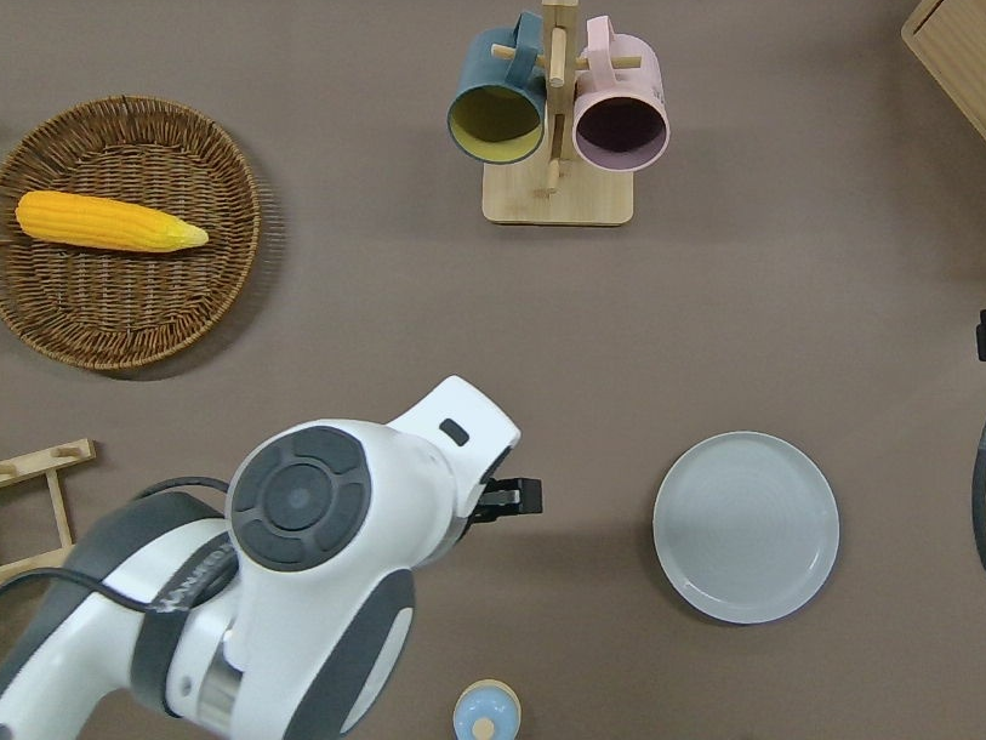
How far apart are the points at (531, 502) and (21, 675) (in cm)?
34.1
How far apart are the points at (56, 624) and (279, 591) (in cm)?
12.7
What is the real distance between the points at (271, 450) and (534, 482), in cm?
28.9
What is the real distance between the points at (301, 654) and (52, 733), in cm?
12.8
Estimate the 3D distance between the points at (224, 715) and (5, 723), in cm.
9.5
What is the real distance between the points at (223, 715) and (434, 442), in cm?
19.0
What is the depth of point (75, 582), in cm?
42.9
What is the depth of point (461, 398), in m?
0.562
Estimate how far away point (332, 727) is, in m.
0.421
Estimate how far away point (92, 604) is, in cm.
42.6
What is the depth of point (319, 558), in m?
0.393
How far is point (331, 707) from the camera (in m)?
0.418
